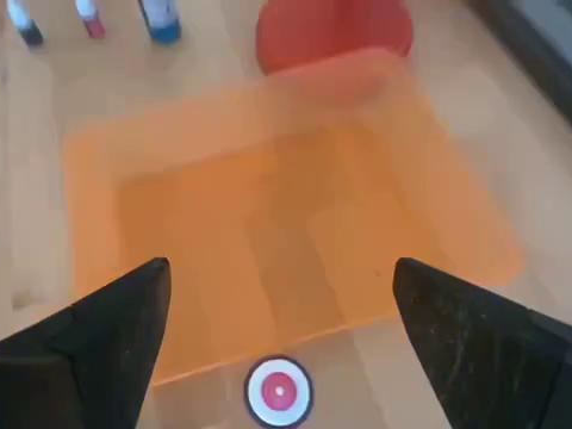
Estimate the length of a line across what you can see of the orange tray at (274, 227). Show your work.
Actual size: about 32.4 cm
Edge pixels: (73, 269), (462, 158)
Size in the image = sqrt((462 - 73)^2 + (269 - 158)^2) = 405 px
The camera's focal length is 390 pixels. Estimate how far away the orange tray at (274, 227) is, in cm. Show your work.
Distance from the camera = focal length * actual size / size in the image = 390 * 32.4 / 405 = 31.2 cm
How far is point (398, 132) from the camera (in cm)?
33.4
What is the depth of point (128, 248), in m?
0.301
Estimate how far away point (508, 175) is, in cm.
31.1
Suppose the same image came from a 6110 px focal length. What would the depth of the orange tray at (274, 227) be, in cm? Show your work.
Distance from the camera = focal length * actual size / size in the image = 6110 * 32.4 / 405 = 488.8 cm
